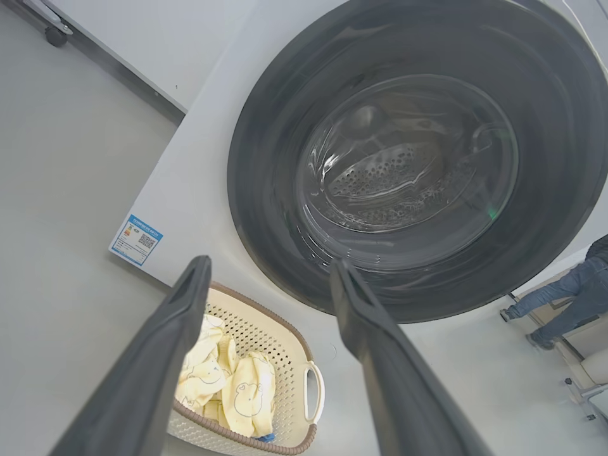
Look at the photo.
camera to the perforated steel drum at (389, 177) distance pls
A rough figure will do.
0.51m

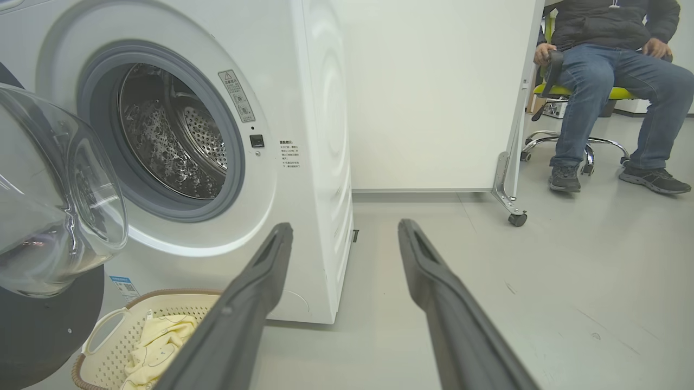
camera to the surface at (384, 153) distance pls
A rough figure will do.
1.06m

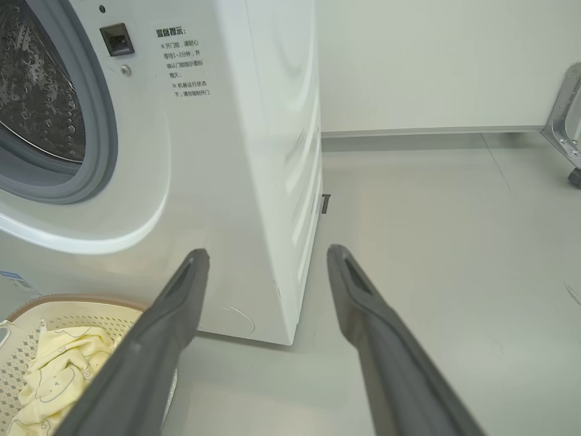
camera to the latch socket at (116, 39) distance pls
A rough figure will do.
0.21m

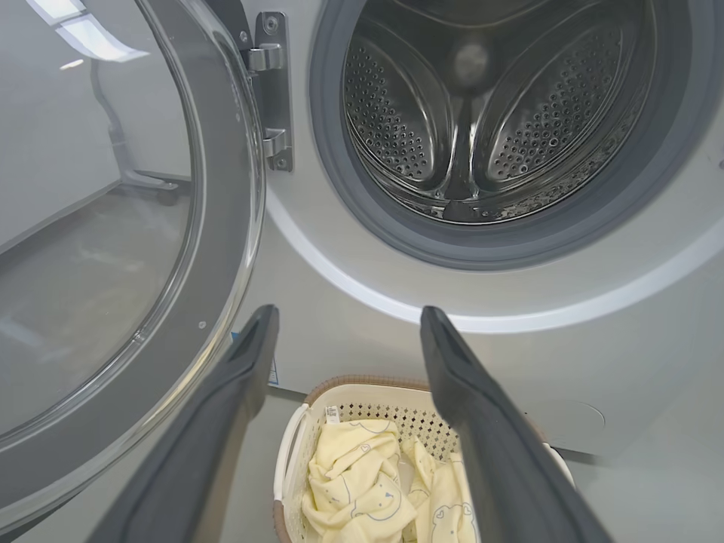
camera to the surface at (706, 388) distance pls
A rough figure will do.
0.67m

